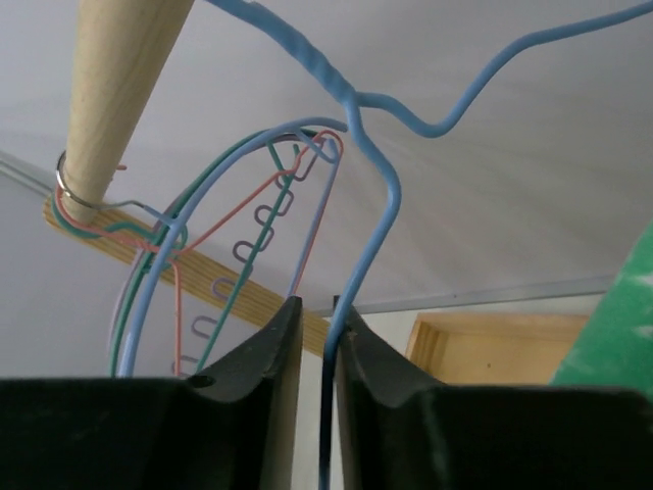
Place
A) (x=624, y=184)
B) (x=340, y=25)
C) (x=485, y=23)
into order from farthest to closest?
(x=624, y=184), (x=340, y=25), (x=485, y=23)

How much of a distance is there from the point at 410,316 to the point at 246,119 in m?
0.474

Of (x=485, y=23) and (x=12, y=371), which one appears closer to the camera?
(x=485, y=23)

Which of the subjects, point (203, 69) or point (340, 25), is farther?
point (203, 69)

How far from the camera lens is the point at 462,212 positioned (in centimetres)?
53.1

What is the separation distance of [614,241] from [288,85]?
1.408 ft

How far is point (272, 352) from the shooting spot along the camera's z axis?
3.56 inches

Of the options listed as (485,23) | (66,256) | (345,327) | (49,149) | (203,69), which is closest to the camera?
(345,327)

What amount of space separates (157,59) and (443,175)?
40.0 centimetres

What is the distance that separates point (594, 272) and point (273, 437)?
606 mm

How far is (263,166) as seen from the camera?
0.590 m

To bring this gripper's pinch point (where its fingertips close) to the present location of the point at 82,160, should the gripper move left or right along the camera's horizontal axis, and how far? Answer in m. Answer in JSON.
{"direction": "left", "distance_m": 0.133}

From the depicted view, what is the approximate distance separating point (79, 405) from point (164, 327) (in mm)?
1093

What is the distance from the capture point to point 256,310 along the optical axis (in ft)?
1.615

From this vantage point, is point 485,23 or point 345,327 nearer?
point 345,327

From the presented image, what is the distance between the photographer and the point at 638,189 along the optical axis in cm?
40.6

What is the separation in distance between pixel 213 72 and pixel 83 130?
0.312 metres

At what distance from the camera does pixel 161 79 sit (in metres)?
0.496

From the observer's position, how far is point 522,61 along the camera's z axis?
336mm

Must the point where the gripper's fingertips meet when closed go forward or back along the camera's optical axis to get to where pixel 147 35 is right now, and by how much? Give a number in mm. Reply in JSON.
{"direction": "back", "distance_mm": 28}

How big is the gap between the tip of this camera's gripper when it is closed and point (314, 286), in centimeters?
78.4

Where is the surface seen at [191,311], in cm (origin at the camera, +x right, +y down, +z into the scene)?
(-36.6, 17.2, 108.2)

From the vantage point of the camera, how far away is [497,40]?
0.328 metres

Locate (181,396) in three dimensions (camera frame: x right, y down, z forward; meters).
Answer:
(-0.012, 0.012, 0.033)

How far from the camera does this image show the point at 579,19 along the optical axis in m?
0.296

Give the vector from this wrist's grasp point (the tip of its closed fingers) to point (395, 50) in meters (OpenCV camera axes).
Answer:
(0.067, -0.202, 0.216)

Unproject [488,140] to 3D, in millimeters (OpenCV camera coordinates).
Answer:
(170, -113, 417)
